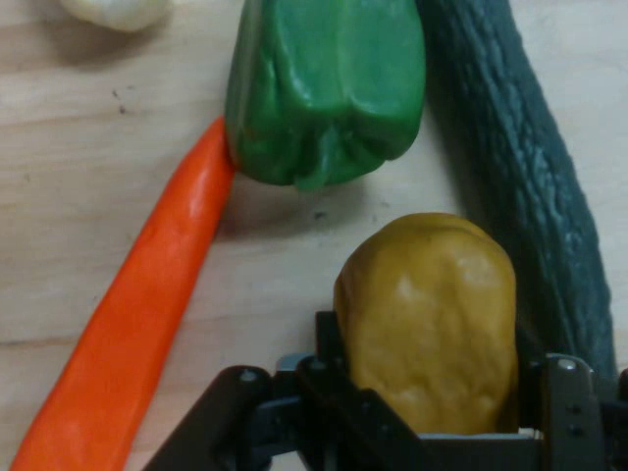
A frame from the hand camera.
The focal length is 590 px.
Prompt: Length of the straight line joining the potato at (429, 320) and the green pepper at (330, 87) (centimeters)? Reply in plain English.
Response: I'd say 8.5 cm.

Prompt: Depth reading at the green pepper at (330, 87) (centimeters)? Reply in plain English.
Response: I'd estimate 18.9 cm.

Prompt: Which is further into the scene, the potato at (429, 320) or point (144, 171)? Reply in plain English.
Response: The farther one is point (144, 171).

Prompt: Length of the straight line joining the carrot at (147, 314) and point (125, 233) (centimeters)? Reply in plain English.
Response: Somewhere around 4.7 cm.

